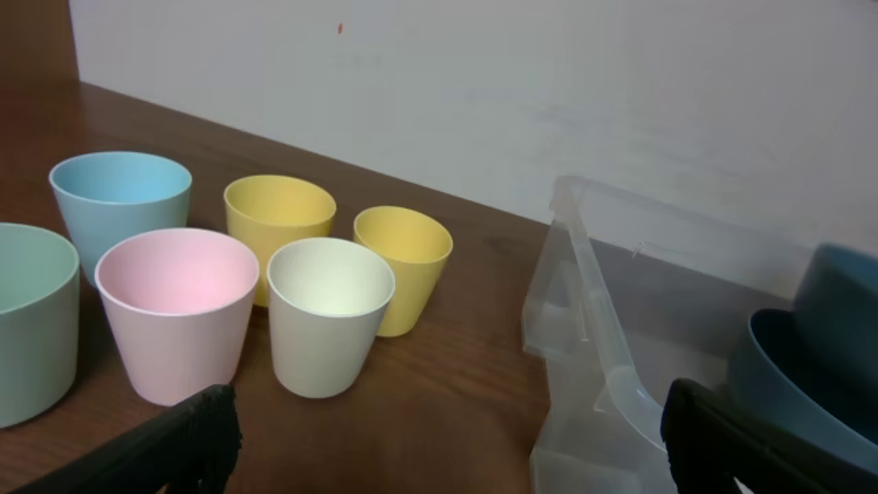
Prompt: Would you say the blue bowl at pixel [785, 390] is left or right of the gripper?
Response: That's right.

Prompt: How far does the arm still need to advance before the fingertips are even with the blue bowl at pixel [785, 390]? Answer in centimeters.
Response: Looks like 15.9 centimeters.

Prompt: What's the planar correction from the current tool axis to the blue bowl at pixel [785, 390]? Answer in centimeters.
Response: It's 23.7 centimeters to the right and 14.9 centimeters down.

